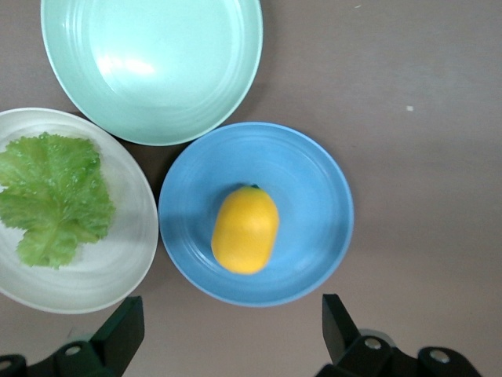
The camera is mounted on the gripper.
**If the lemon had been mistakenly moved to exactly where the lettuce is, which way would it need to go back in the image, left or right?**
right

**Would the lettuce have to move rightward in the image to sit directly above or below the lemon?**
yes

